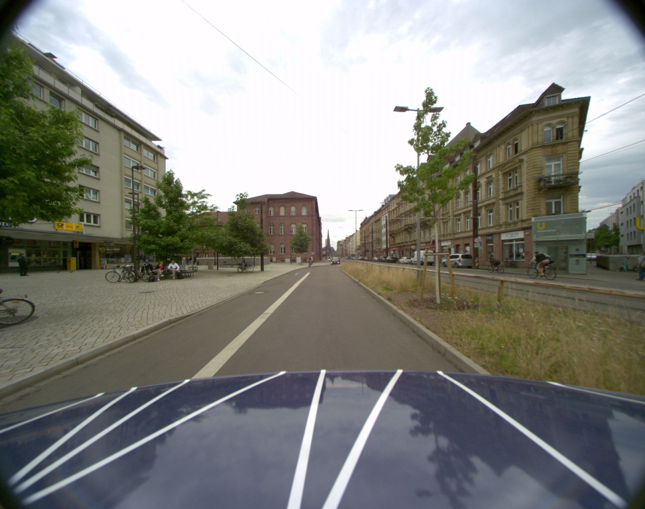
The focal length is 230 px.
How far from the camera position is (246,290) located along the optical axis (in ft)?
37.6

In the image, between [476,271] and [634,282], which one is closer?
[634,282]

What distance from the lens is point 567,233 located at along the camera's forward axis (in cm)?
1690

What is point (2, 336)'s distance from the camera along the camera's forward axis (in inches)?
199

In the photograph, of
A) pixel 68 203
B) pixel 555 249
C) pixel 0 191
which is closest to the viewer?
pixel 0 191

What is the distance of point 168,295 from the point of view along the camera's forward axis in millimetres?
10355

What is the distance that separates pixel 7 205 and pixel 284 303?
22.4 ft

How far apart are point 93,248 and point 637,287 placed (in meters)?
44.0

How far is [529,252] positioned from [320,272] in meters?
20.9

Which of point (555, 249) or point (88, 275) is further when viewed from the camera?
point (88, 275)

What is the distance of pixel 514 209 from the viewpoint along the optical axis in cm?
2468

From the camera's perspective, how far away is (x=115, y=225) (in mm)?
28139

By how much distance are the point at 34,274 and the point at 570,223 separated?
4280 cm

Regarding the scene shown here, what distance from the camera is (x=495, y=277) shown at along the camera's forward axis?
16170mm

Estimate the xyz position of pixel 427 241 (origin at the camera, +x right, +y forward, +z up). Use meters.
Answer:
(20.88, 45.56, 3.13)

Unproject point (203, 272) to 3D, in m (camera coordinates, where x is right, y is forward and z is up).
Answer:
(-12.81, 24.12, -1.60)

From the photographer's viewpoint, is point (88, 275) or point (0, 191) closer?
point (0, 191)

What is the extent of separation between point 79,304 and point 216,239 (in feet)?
42.3

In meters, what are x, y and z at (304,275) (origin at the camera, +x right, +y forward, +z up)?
(-1.74, 20.86, -1.65)

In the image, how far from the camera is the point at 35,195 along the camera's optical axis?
16.9 ft

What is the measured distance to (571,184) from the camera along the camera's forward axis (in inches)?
805

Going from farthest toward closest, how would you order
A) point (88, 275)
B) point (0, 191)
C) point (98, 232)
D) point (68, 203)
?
1. point (98, 232)
2. point (88, 275)
3. point (68, 203)
4. point (0, 191)

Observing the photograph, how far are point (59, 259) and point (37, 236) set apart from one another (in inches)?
146
